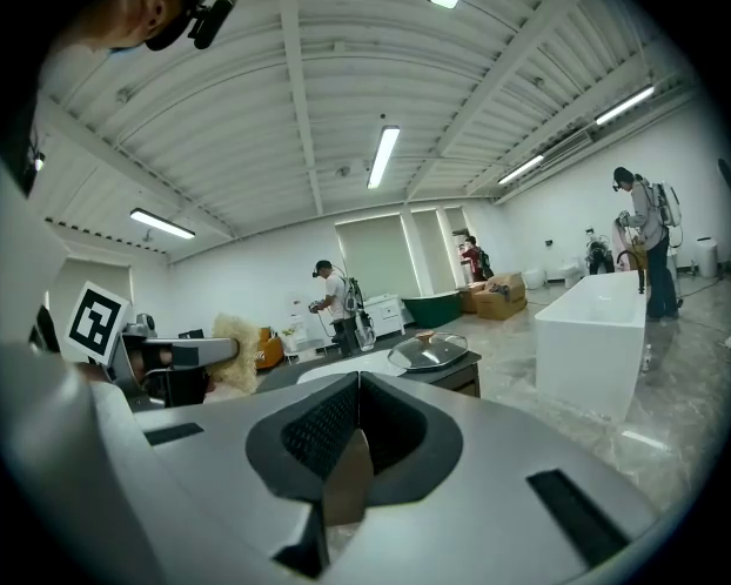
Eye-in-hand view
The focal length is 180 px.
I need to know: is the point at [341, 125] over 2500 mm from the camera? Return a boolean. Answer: false
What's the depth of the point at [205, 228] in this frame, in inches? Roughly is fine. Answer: 101 in
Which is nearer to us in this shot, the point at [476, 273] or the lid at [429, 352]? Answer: the lid at [429, 352]
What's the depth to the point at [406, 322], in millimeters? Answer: 3607 mm
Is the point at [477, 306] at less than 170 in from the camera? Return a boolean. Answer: true
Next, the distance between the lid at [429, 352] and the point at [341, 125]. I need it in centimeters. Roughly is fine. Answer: 235 cm
